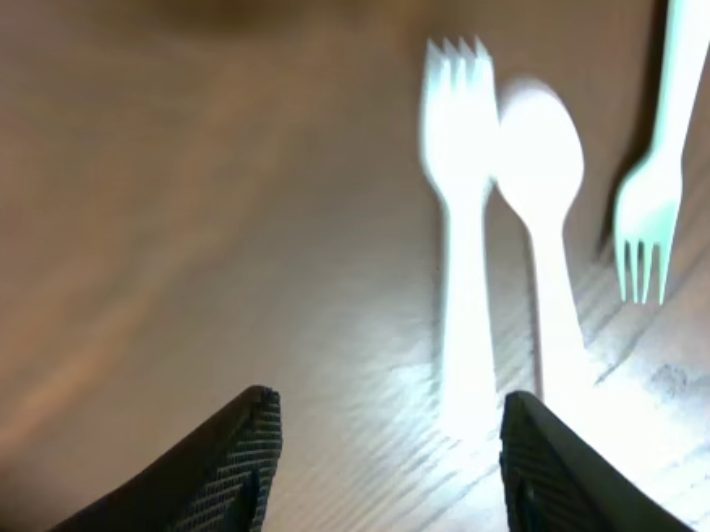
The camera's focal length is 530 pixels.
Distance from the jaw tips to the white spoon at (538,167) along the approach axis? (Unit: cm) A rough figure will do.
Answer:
13 centimetres forward.
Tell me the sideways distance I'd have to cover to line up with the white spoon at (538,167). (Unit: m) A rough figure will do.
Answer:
Roughly 0.06 metres to the right.
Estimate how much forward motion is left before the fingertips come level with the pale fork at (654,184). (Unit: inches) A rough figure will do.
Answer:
The pale fork at (654,184): 5 inches.
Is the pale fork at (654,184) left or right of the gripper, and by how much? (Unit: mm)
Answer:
102 millimetres to the right to line up with the pale fork at (654,184).
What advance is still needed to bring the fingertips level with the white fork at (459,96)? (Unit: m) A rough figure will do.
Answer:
Around 0.13 metres to go.
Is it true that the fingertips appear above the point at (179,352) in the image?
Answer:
No.
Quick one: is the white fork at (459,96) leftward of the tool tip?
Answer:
no
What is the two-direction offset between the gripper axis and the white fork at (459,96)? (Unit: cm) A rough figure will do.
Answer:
The sideways and vertical offset from the gripper's axis to the white fork at (459,96) is 3 centimetres to the right and 4 centimetres up.
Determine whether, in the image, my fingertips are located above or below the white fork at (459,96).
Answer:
In the image, the fingertips are below the white fork at (459,96).
